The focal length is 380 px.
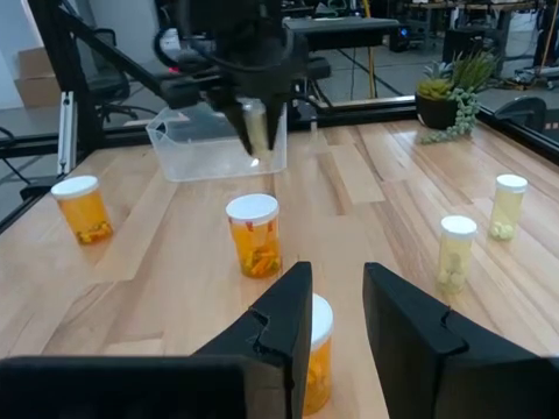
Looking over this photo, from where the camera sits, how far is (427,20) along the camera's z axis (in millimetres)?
4424

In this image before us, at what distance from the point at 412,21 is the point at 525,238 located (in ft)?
16.039

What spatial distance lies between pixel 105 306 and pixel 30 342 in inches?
2.24

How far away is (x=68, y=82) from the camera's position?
0.667 metres

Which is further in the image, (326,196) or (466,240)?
(326,196)

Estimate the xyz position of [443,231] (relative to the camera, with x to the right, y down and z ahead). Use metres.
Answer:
(0.129, 0.017, 0.287)

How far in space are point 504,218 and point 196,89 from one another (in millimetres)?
329

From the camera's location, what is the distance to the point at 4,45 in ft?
14.908

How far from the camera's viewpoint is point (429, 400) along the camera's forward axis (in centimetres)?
6.4

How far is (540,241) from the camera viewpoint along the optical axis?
13.85 inches

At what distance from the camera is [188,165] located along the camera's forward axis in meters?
0.552

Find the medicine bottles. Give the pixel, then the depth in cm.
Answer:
[255,236], 32.3 cm

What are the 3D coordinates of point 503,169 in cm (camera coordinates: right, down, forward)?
(30.8, -5.5, 49.4)

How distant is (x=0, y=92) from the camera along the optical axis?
4.750 m

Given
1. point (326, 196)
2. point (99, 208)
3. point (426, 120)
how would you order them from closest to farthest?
point (99, 208), point (326, 196), point (426, 120)

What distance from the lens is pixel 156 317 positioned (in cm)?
32.2

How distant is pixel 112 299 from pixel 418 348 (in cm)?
33.2

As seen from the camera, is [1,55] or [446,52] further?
[1,55]
